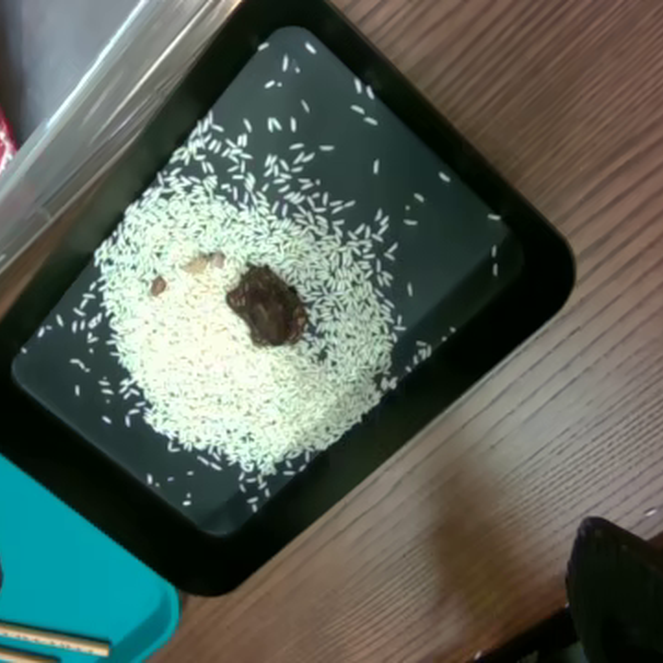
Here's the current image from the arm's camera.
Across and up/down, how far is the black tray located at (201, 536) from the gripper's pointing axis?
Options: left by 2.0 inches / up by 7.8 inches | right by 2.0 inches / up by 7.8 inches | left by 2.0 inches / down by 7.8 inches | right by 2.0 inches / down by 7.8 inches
left by 2.0 inches / down by 7.8 inches
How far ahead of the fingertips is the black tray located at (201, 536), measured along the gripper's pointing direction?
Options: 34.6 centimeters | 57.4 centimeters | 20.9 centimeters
20.9 centimeters
